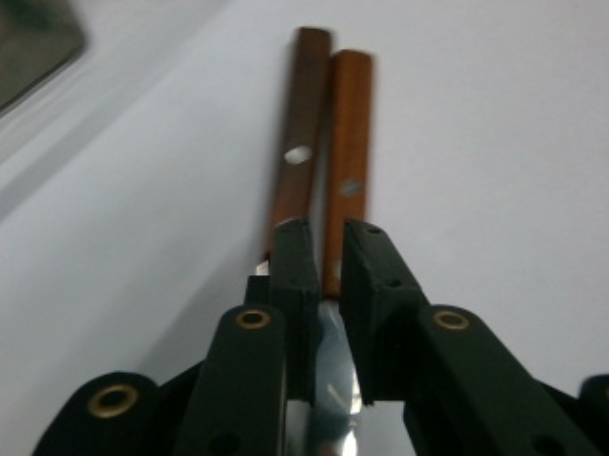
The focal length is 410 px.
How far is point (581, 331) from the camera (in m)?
0.132
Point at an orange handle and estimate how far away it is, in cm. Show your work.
Pixel: (349, 122)
Opposite edges: (328, 172), (368, 174)
Size in the image = sqrt((368 - 328)^2 + (174 - 172)^2) = 40 px
Actual size ≈ 1.4 cm
Depth = focal length * actual size / size in the image = 410 * 1.4 / 40 = 14.3 cm
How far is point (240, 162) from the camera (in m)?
0.146
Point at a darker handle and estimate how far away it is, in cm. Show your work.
Pixel: (301, 122)
Opposite edges: (281, 141), (318, 147)
Size in the image = sqrt((318 - 281)^2 + (147 - 141)^2) = 37 px
Actual size ≈ 1.3 cm
Depth = focal length * actual size / size in the image = 410 * 1.3 / 37 = 14.4 cm
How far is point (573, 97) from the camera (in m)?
0.170
